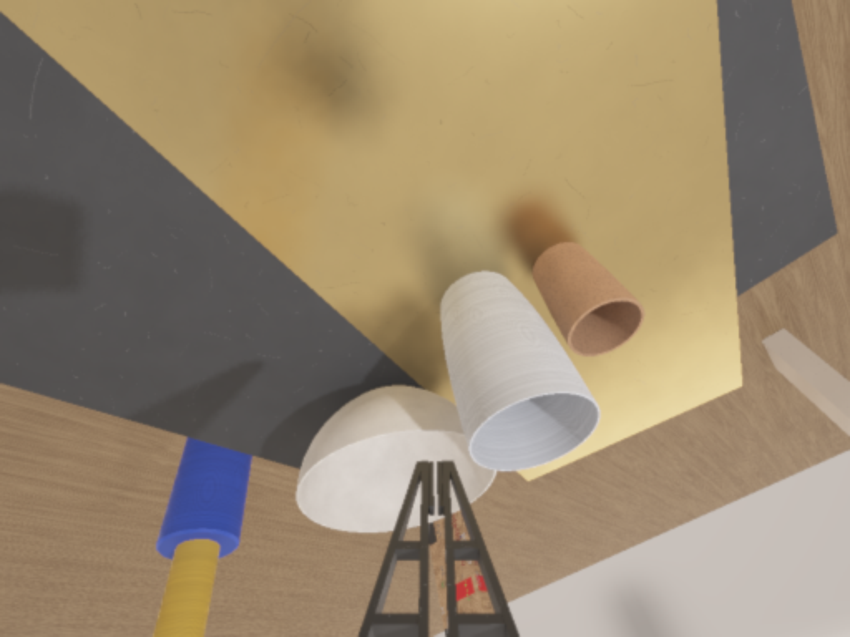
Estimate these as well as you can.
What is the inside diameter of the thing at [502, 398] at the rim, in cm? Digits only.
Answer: 7.8
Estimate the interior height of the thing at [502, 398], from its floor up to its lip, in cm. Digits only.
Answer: 12.2
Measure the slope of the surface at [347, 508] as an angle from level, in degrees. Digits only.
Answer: 76
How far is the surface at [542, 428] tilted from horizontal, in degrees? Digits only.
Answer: 89
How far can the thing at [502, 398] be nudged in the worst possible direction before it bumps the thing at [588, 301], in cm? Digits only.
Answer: 0.5
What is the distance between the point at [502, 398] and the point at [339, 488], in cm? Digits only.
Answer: 24.5
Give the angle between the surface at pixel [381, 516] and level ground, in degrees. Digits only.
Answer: 81
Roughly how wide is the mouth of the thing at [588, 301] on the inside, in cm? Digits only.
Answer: 4.8
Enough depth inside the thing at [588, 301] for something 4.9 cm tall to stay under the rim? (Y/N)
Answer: Y.
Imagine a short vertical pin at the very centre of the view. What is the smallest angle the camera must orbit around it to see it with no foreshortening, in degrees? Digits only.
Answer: 47
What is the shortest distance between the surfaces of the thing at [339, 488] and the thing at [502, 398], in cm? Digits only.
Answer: 2.3
